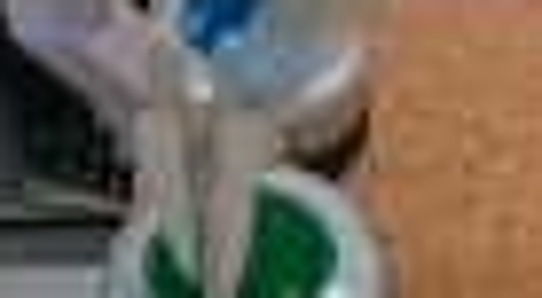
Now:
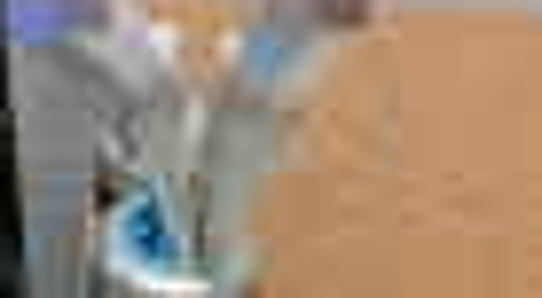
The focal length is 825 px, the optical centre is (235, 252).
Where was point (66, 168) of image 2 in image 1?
hidden
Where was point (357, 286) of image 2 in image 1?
[525, 99]
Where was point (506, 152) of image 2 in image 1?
out of view
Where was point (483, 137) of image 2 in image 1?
out of view
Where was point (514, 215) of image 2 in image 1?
out of view
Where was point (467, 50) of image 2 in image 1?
out of view
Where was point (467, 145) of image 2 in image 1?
out of view
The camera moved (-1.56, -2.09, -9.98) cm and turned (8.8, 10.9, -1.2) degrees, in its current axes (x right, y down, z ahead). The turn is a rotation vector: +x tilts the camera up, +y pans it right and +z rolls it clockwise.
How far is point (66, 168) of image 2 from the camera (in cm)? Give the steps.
Same point in image 1: hidden, so can't triangulate
Depth ≈ 126.1 cm
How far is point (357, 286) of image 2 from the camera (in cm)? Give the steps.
Same point in image 1: (525, 99)
Lens distortion: small
Without the rotation = (525, 99) rotated by (-8.8, -10.9, 1.2) degrees = (356, 236)
Disparity in y = 236 - 286 = -50 px
Pixels from centre = 236 - 252 = -16 px
Depth = (focal length · move down - pixels from centre · move ahead) / disparity = (825 · (-2.09) - (-16) · (-9.98)) / (-50) = (-1724.25 - 159.68) / (-50) = -1883.93 / (-50) = 37.7 cm
